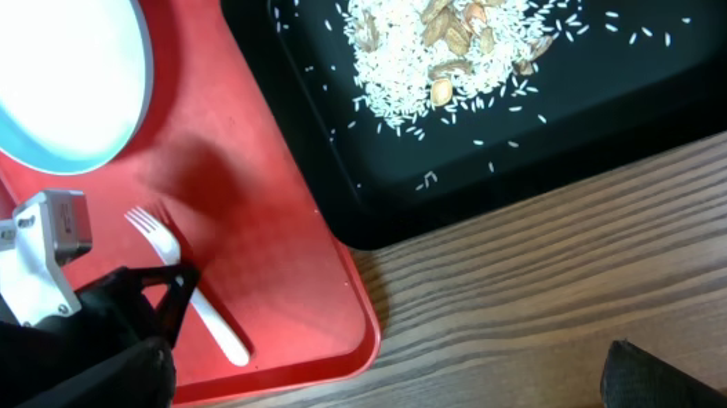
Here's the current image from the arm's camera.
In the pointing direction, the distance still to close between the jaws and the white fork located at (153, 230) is 24.0 centimetres.
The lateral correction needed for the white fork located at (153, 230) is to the left.
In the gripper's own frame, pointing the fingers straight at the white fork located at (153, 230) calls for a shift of 18.8 centimetres to the left and 10.1 centimetres down.
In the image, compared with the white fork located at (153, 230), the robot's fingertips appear lower.
